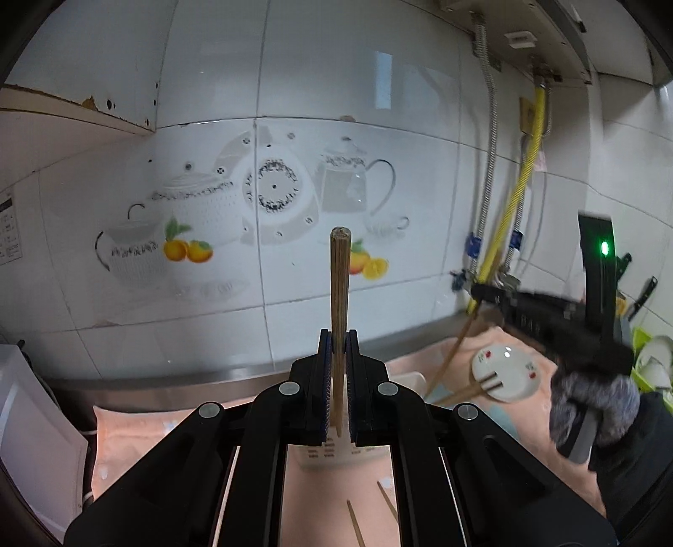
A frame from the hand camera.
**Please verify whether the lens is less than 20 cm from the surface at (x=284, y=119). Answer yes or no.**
no

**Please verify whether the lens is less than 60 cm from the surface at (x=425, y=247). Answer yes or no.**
yes

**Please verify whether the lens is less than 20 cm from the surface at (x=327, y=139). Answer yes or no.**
no

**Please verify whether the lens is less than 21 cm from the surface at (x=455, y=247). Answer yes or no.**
no

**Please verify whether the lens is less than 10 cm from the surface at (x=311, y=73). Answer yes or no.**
no

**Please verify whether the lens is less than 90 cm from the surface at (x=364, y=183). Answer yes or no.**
yes

